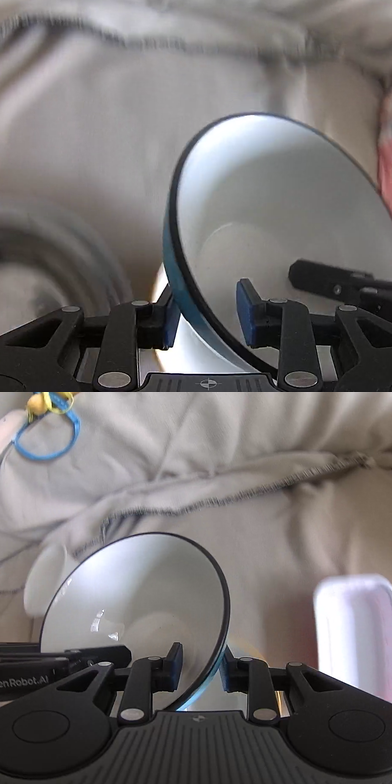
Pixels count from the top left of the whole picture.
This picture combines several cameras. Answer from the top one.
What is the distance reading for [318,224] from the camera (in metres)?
0.171

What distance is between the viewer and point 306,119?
0.417 meters

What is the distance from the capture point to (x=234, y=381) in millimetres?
59

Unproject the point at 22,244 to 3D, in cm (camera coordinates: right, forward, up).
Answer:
(-13.4, 21.8, -3.6)

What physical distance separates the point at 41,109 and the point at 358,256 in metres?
0.296

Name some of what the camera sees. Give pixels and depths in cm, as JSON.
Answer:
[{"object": "beige cloth", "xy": [105, 122], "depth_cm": 30.2}, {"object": "blue-and-white enamel bowl", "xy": [286, 203], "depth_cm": 16.7}]

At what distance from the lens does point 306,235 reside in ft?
0.561

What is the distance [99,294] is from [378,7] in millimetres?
623

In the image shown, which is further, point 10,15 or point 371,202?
point 10,15

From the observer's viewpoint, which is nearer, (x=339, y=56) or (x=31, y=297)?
(x=31, y=297)

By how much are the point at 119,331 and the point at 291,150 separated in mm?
122

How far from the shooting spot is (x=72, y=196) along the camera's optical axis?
0.878 feet

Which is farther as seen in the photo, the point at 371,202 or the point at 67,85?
the point at 67,85

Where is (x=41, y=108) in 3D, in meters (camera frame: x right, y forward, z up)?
(-0.152, 0.278, 0.087)

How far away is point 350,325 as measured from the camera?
7.7 centimetres

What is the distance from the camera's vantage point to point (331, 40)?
1.698 ft

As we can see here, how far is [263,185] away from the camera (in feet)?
0.532

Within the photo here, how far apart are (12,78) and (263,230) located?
286 millimetres
